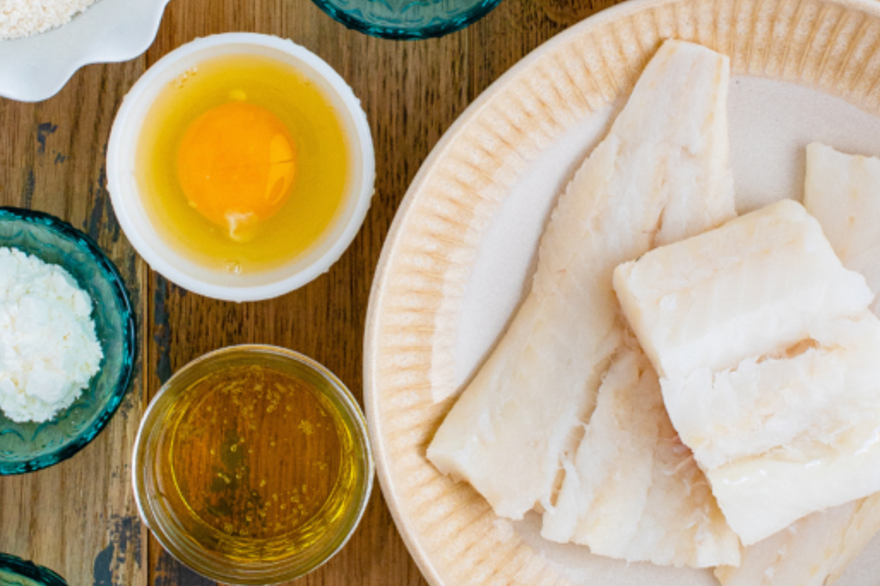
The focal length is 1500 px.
Q: To grasp the cracked raw egg near (x=243, y=161), what opening width is needed in centimeters? Just the number.
A: 7.3
Q: Distance from the cod fillet near (x=588, y=317) to the cracked raw egg near (x=243, y=161) in centimeters? Just the number.
A: 12.9
Q: What is the distance between the camera and the cod fillet near (x=588, y=317) in centimeters? Just the number.
A: 50.1
Q: What does the cod fillet near (x=588, y=317) measure lengthwise in centimeters? Just the number.
A: 16.2
